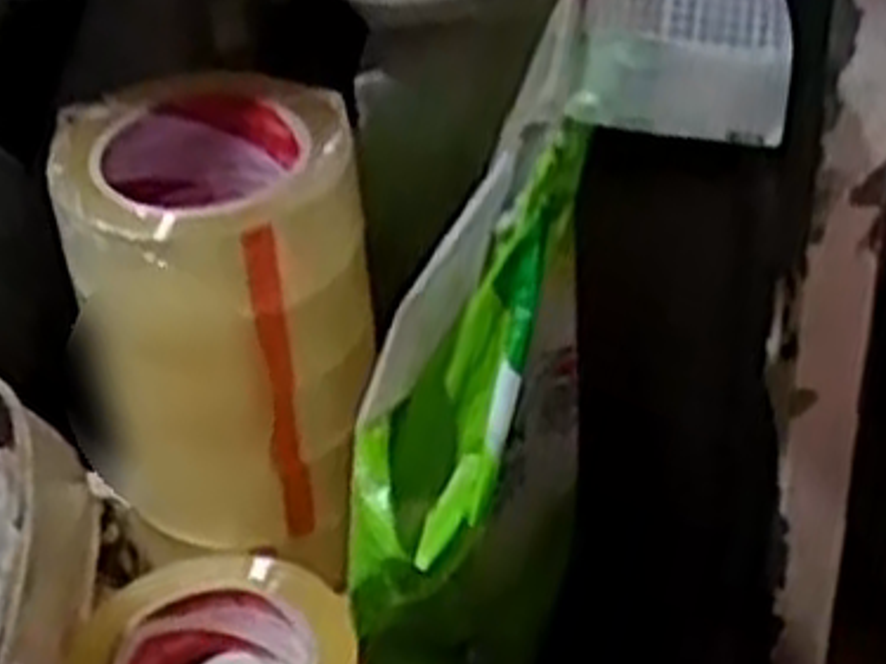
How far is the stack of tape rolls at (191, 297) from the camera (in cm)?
67.7
